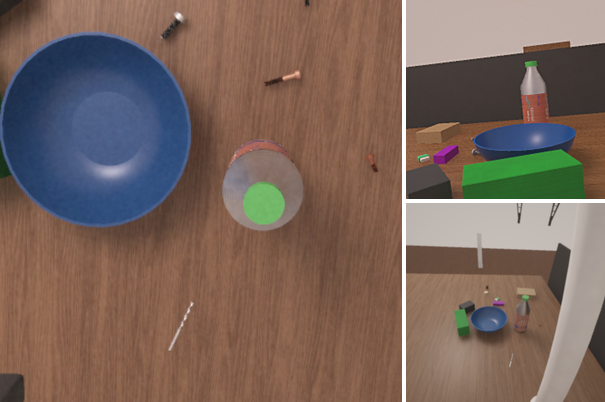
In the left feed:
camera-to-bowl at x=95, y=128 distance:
64.3 centimeters
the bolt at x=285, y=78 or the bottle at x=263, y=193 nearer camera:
The bottle
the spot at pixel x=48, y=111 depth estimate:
63.3 centimeters
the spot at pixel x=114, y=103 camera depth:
63.7 centimeters
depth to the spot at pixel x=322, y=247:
64.8 centimeters
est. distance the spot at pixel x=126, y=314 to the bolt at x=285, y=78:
31.4 centimeters
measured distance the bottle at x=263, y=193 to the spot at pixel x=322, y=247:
23.8 centimeters
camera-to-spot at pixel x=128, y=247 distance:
66.7 centimeters
